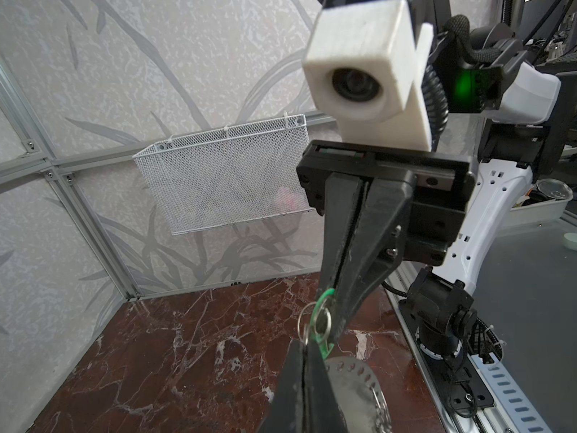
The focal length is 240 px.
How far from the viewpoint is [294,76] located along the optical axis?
0.527m

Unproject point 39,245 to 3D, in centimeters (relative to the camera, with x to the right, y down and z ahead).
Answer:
(-54.9, 5.9, 58.1)

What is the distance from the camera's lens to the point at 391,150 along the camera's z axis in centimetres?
13.9

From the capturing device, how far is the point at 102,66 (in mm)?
535

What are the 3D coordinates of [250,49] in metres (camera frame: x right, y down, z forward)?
(-0.076, -0.325, 0.510)

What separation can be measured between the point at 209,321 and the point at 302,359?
581mm

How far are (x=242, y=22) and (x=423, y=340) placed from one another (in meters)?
0.654

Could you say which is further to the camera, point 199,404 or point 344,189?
point 199,404

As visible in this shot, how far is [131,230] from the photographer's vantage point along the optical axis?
70.7cm

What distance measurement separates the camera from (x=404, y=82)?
78 millimetres

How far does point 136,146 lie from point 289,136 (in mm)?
351

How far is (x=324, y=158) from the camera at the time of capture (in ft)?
0.493

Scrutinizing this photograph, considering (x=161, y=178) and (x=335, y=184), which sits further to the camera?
(x=161, y=178)

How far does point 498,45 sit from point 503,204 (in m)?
0.233

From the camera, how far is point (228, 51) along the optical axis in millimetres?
513

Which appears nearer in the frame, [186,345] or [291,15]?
[291,15]

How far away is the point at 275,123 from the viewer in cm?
52.6

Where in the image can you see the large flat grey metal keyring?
[357, 378]
